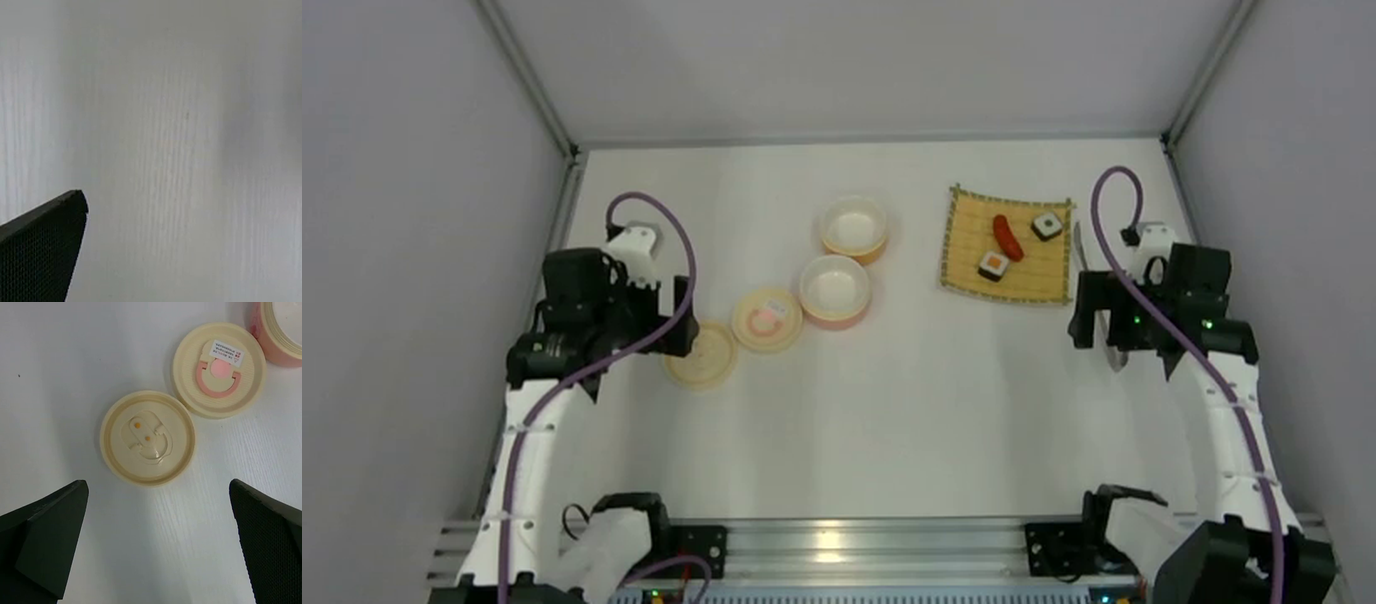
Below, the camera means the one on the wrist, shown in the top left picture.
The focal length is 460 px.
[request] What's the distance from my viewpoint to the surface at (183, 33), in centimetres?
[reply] The surface at (183, 33) sits about 26.5 cm away.
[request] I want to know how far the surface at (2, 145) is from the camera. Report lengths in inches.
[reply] The camera is 12.1 in from the surface at (2, 145).
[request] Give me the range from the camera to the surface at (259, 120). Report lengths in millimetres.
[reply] Estimated at 261 mm.
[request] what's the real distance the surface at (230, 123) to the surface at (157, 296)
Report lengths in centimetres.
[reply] About 12.0 cm.
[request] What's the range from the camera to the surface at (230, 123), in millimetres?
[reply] The depth is 266 mm.
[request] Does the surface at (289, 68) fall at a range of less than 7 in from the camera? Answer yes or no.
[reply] no
